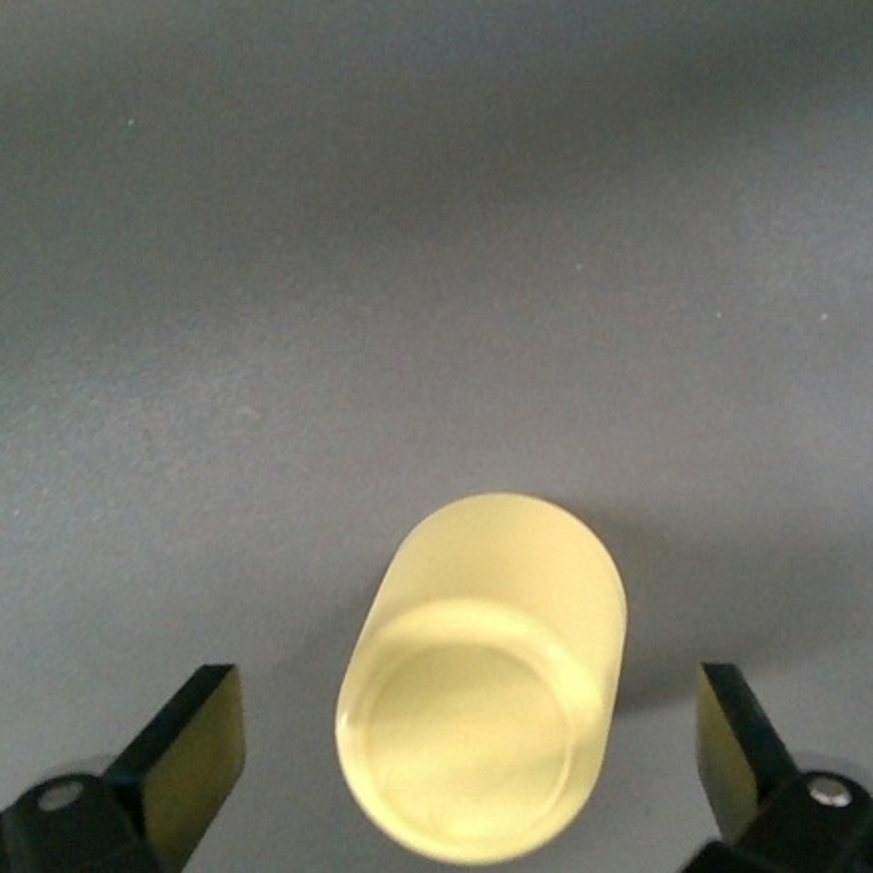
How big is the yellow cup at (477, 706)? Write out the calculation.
Real span: about 9.5 cm
Edges: (427, 857), (545, 503)
Span in pixels = sqrt((545 - 427)^2 + (857 - 503)^2) = 373 px
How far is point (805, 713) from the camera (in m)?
0.236
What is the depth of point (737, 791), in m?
0.120
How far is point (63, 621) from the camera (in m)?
0.247
